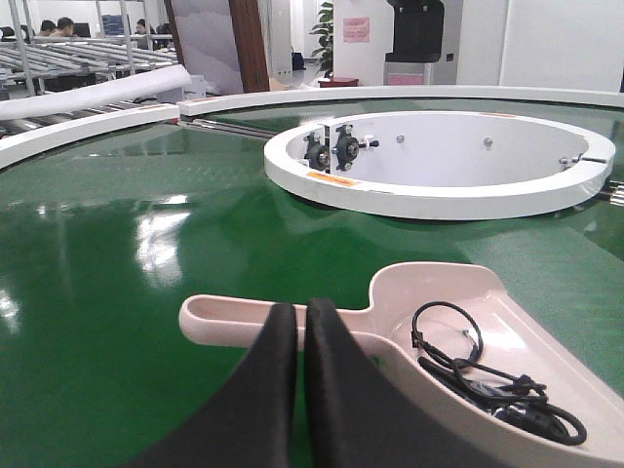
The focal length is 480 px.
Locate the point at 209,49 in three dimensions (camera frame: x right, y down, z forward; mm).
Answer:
(-385, -711, 2091)

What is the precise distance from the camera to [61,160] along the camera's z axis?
972mm

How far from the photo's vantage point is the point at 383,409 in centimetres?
7.7

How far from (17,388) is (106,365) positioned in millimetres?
62

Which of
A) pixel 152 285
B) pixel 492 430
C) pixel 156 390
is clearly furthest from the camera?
pixel 152 285

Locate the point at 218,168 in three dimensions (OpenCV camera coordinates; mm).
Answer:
(-147, -83, 891)

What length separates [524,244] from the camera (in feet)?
1.809

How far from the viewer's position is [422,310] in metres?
0.384

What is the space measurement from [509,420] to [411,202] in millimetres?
355

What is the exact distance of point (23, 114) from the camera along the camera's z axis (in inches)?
62.72

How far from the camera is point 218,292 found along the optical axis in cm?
47.6

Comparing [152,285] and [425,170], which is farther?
[425,170]

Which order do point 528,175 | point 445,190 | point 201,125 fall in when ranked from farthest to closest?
point 201,125 > point 528,175 > point 445,190

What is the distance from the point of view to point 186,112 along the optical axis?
140.3 cm

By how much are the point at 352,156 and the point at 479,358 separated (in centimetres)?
77.5

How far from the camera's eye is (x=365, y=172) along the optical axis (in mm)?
1151

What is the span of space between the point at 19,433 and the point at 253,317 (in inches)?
6.76

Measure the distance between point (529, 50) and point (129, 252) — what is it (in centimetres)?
357.5

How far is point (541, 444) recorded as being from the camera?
232mm

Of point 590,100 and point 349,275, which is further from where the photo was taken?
point 590,100

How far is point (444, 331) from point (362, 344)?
13.2 cm

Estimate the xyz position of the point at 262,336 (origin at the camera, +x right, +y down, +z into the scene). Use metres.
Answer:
(-0.008, 0.028, 0.108)
